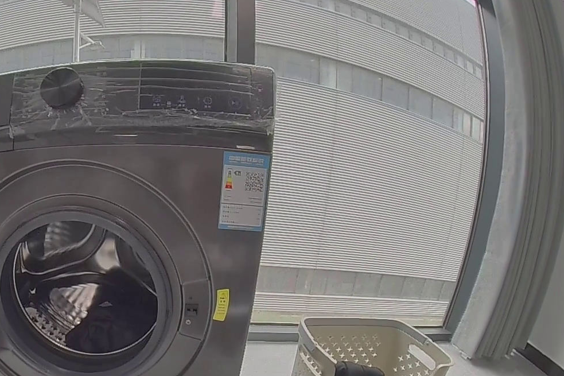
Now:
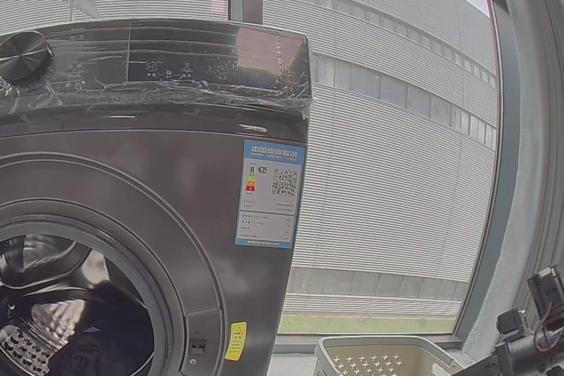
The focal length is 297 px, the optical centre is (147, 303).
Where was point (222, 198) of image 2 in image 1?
[208, 195]
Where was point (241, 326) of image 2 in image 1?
[225, 292]
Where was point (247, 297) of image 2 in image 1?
[230, 273]
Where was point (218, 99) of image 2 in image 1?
[204, 122]
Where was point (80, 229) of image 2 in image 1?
[101, 216]
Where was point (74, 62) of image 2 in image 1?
[100, 94]
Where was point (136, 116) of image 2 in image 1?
[145, 135]
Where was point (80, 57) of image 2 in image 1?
[104, 89]
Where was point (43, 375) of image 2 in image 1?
[63, 343]
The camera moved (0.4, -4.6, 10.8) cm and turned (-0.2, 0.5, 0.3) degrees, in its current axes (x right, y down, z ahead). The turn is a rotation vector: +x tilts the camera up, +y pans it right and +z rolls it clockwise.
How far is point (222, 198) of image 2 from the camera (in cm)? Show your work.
In image 1: (208, 195)
Lens distortion: too large to triangulate
Depth ~ 29.4 cm
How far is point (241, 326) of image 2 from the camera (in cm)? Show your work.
In image 1: (225, 292)
Lens distortion: small
With the camera's turn undone = (225, 292) rotated by (0.2, -0.5, -0.3) degrees = (222, 291)
Disparity in y = 291 - 326 = -35 px
Pixels from centre = 291 - 303 = -12 px
Depth = (focal length * move down - pixels from centre * move ahead) / disparity = (297 * (-4.6) - (-12) * 10.8) / (-35) = (-1366.2 - (-129.6)) / (-35) = -1236.6 / (-35) = 35.3 cm
